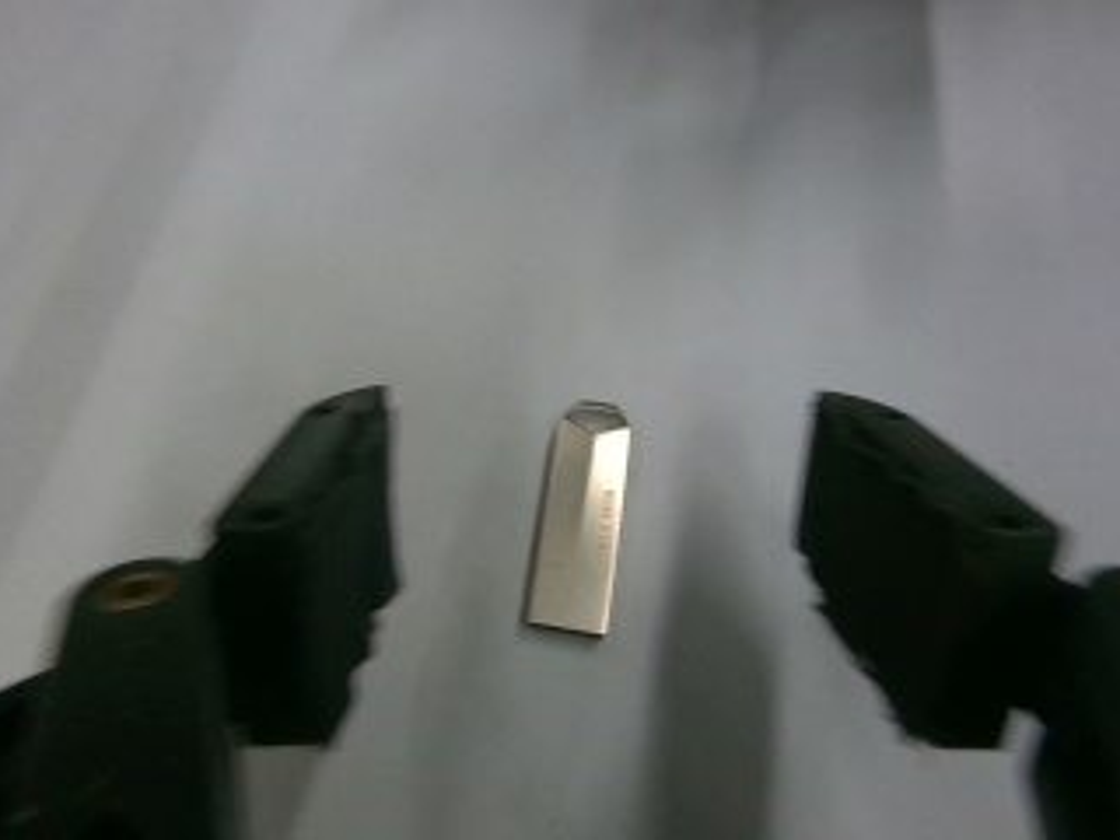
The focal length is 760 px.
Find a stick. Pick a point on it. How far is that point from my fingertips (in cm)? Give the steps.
Where the fingertips would meet: at (593, 471), depth ≈ 11.4 cm
Stick: at (582, 516), depth ≈ 12.4 cm
Ahead = object depth − fingertip depth = 12.4 − 11.4 = 1.0 cm
Right of the fingertips ≈ -0.1 cm
Down from the fingertips ≈ 0.8 cm
Distance = √(ahead² + right² + down²) = √(1.0² + (-0.1)² + 0.8²) = 1.3 cm
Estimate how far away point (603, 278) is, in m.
0.145
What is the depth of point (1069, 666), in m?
0.063
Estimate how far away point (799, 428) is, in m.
0.131
